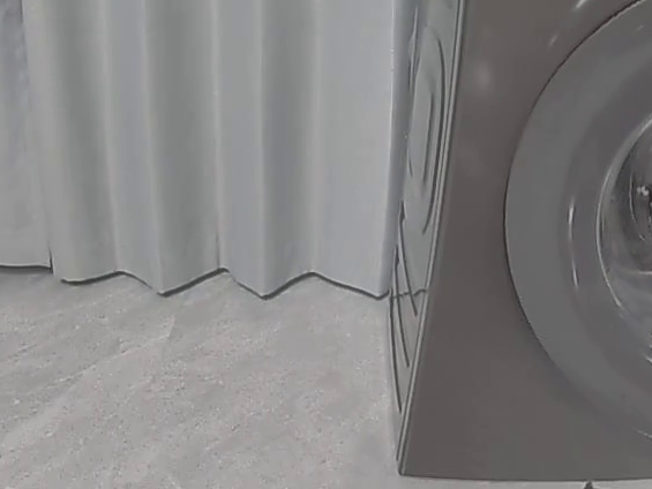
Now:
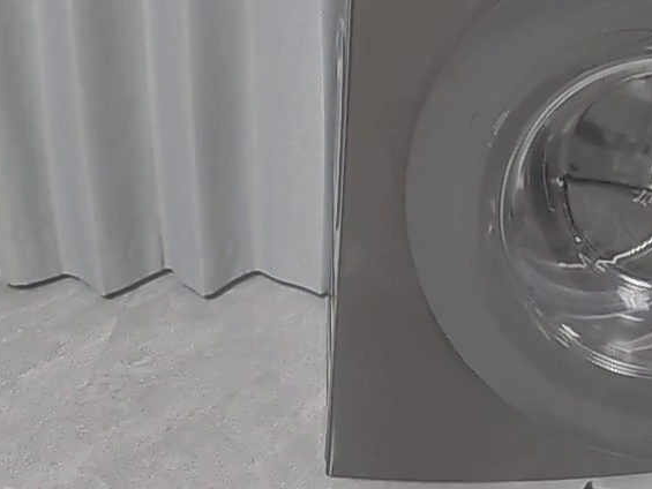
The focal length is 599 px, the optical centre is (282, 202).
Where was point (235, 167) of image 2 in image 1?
[298, 170]
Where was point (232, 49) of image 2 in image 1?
[301, 52]
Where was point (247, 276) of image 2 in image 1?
[303, 277]
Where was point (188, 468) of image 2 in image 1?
[260, 467]
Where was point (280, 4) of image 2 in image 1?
[352, 9]
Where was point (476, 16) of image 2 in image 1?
[580, 31]
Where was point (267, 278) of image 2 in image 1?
[323, 280]
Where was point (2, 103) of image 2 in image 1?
[67, 98]
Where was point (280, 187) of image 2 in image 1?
[343, 190]
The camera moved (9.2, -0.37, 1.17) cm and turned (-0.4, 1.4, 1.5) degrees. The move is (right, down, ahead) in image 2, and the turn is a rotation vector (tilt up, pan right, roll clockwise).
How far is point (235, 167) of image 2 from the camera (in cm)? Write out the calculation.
Match in image 1: (298, 170)
Lens distortion: small
Corrected for the turn = (298, 170) rotated by (0.4, -1.4, -1.5) degrees = (282, 166)
Shift in x = 282 - 235 = 47 px
Pixels from centre = 282 - 282 = 0 px
Depth = (focal length * move right - pixels from centre * move ahead) / shift = (599 * 9.2 - 0 * 1.17) / 47 = (5510.8 - 0) / 47 = 5510.8 / 47 = 117.3 cm
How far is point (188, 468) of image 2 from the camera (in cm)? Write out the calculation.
Match in image 1: (260, 467)
Lens distortion: too large to triangulate
Depth by eye ~ 81.4 cm
